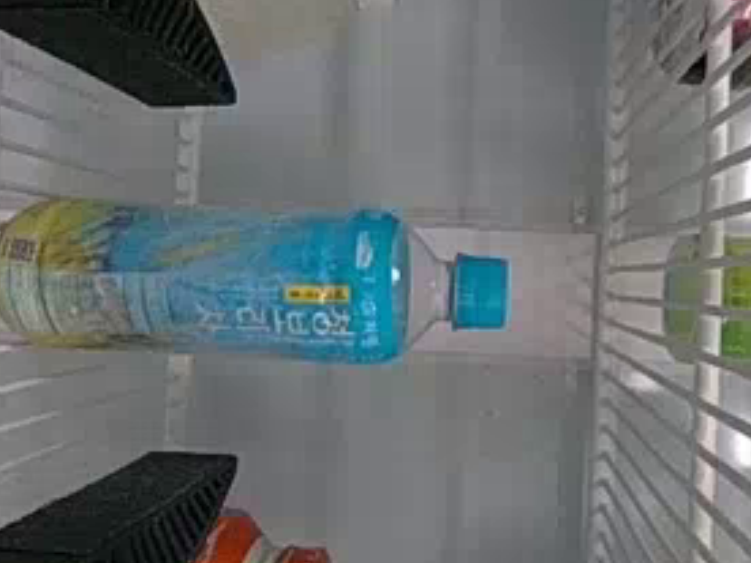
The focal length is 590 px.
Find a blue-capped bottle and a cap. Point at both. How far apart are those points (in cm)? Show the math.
Blue-capped bottle: pixel (316, 286), depth: about 21.8 cm
Cap: pixel (480, 270), depth: about 24.0 cm
Gap in the image plane: about 6.1 cm
Depth gap = 24.0 - 21.8 = 2.2 cm
Straight-line distance = sqrt(gap in the image plane^2 + depth gap^2) = sqrt(6.1^2 + 2.2^2) = 6.5 cm
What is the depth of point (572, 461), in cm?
40.2
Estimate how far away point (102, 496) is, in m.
0.137
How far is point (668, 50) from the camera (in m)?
0.278
